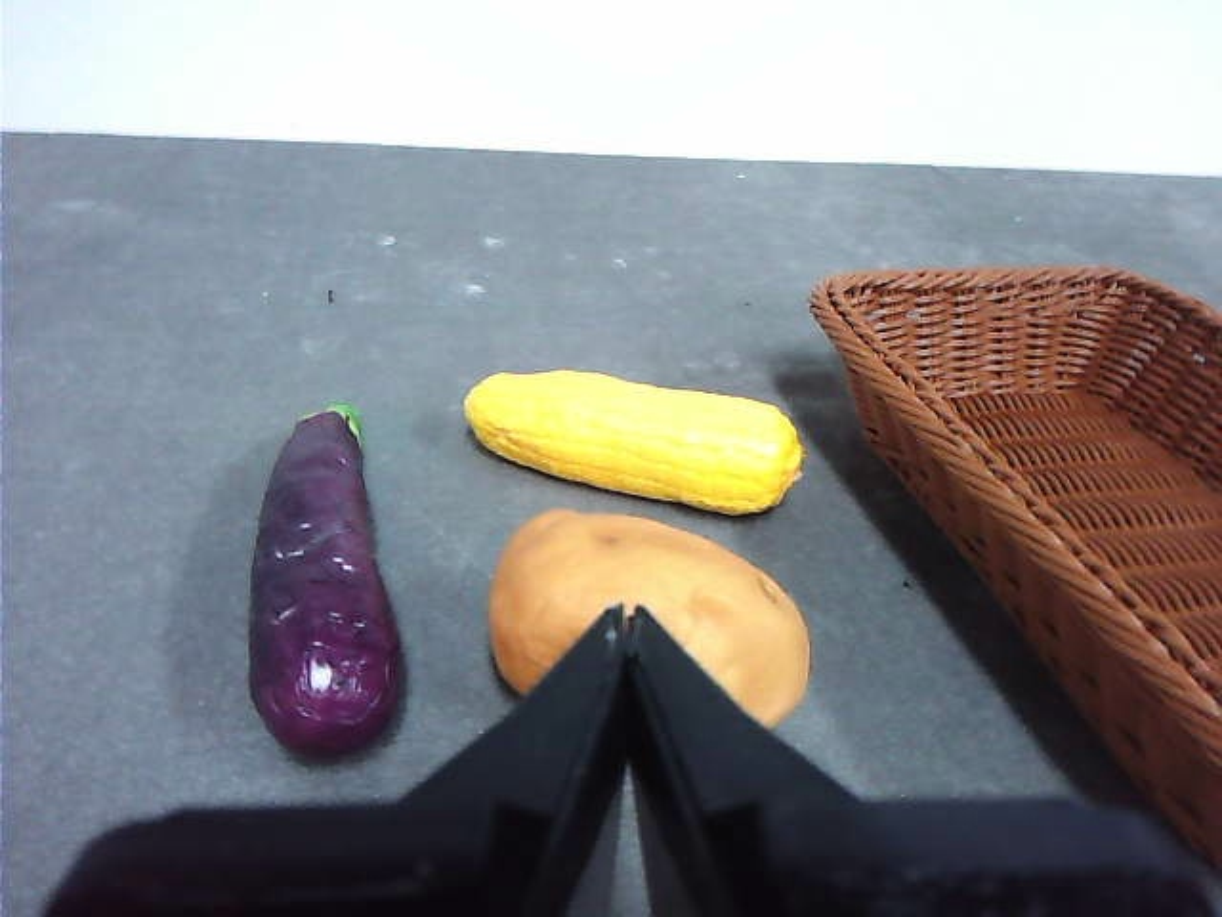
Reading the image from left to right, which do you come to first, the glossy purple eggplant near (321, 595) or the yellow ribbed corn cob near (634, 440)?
The glossy purple eggplant.
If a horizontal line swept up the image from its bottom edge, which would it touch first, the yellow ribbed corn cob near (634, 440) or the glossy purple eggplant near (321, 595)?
The glossy purple eggplant.
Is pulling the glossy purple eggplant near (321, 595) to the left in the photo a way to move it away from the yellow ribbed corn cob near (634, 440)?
Yes.
